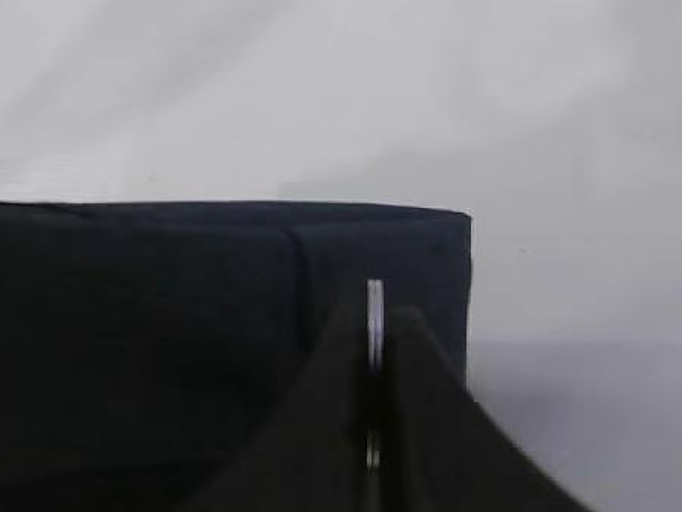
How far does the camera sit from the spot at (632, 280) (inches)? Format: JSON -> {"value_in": 11.5}
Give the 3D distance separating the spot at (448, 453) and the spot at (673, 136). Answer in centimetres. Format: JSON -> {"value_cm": 27.6}
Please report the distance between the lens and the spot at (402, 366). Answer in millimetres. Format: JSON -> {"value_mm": 98}
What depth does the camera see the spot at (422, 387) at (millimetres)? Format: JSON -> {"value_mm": 92}
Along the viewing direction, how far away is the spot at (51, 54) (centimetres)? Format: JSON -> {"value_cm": 55.2}
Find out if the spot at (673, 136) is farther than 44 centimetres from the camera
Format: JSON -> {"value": false}
